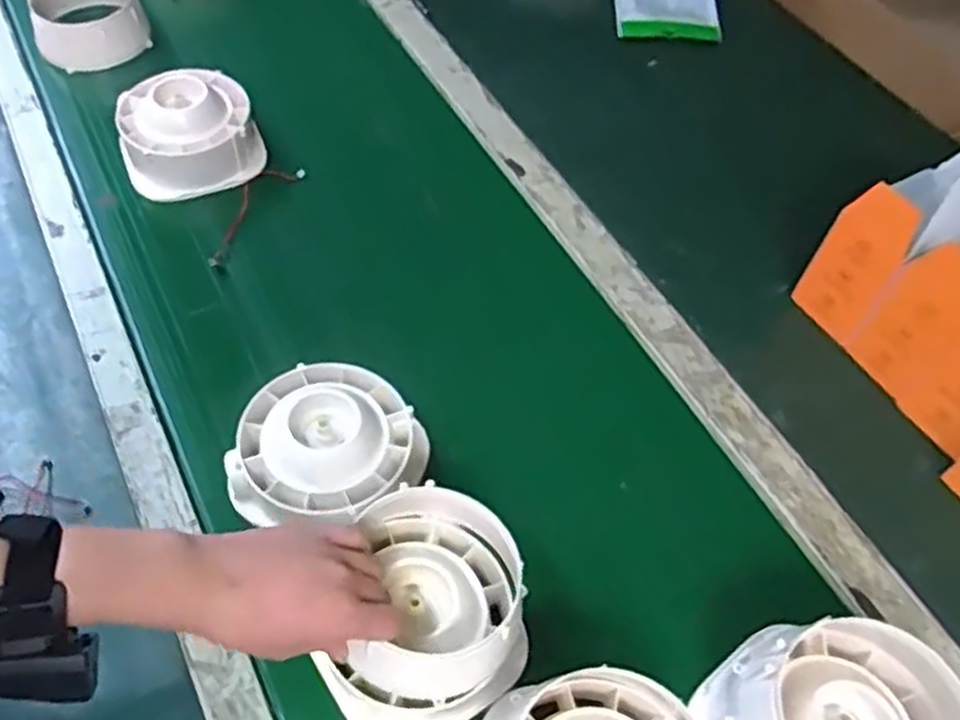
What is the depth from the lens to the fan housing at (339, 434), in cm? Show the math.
Edge pixels: (224, 457), (429, 457)
Real size parallel to the image plane: about 15.7 cm
Size in the image = 429 - 224 = 205 px
Focal length: about 810 px
Depth = focal length * real size / size in the image = 810 * 15.7 / 205 = 62.0 cm
